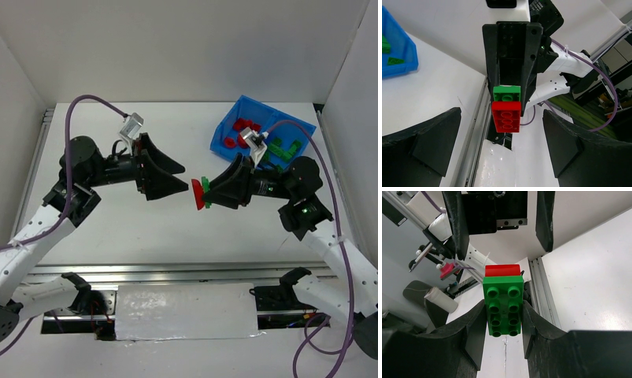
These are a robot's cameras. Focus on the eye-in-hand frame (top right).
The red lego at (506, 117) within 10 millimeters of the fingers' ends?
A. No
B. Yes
A
